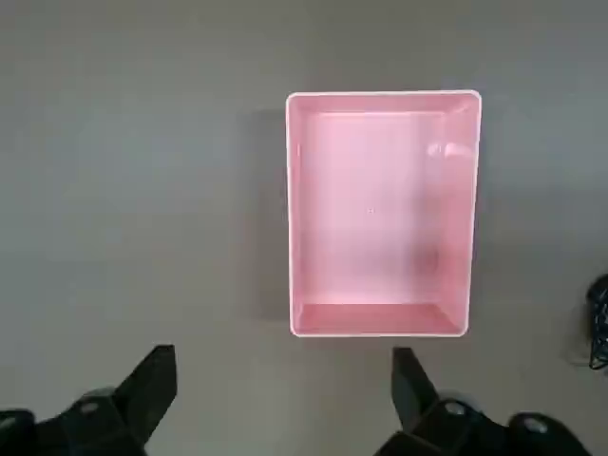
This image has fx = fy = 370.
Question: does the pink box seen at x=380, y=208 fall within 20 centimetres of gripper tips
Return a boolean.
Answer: false

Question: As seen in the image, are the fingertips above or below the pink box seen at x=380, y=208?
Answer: below

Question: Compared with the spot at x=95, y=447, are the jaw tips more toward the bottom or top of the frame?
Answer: top

